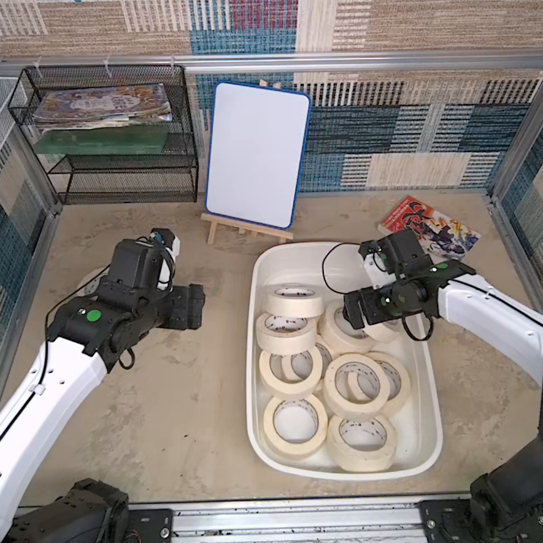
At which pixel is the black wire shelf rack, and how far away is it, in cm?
(103, 135), 102.1 cm
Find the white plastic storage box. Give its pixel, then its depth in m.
(326, 397), 0.838 m
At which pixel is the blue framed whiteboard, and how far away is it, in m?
(262, 134), 0.970 m
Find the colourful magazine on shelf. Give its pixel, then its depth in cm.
(89, 105), 87.0 cm
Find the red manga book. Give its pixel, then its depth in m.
(446, 238), 1.121 m
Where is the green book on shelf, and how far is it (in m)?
(151, 139), 1.020 m
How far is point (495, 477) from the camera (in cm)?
63.8
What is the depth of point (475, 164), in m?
1.214
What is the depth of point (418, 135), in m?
1.154
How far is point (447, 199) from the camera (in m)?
1.236
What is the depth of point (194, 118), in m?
1.099
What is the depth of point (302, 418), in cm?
86.3
